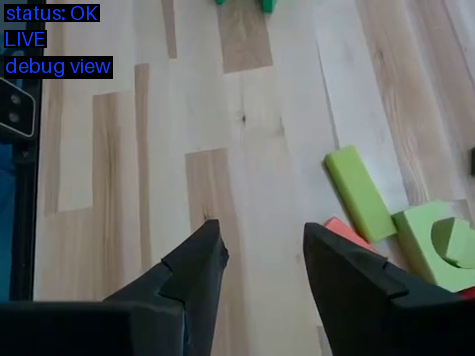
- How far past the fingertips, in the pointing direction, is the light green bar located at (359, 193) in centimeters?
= 13.0
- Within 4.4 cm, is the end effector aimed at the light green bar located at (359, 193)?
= nope
